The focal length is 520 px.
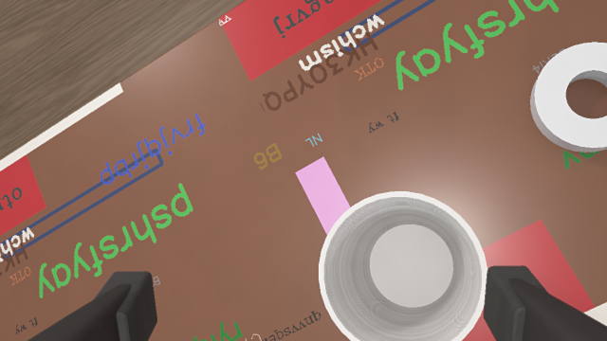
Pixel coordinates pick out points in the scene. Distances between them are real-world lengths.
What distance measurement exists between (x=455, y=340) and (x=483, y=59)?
20.3 cm

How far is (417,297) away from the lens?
14.21 inches

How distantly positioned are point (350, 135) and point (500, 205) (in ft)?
0.38

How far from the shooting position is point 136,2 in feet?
4.02

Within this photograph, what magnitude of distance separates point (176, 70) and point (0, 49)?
1.12 metres

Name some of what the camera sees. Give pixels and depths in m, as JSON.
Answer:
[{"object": "cup", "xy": [402, 271], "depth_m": 0.366}]

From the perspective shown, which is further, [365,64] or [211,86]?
[211,86]

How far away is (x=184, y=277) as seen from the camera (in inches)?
16.31

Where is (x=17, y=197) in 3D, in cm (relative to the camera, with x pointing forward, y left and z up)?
(46.7, 25.7, -2.4)

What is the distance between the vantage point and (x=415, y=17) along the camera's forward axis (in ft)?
1.28

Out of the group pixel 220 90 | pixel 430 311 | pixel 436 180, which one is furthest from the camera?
pixel 220 90

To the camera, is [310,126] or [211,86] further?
[211,86]

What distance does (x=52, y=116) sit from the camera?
1251 millimetres

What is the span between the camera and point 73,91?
1.24 metres

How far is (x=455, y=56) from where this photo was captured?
378 mm

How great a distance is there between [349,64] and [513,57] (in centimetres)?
11.8

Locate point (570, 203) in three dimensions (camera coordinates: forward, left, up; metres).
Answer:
(0.346, -0.178, -0.022)

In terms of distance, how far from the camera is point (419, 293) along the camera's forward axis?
361 millimetres
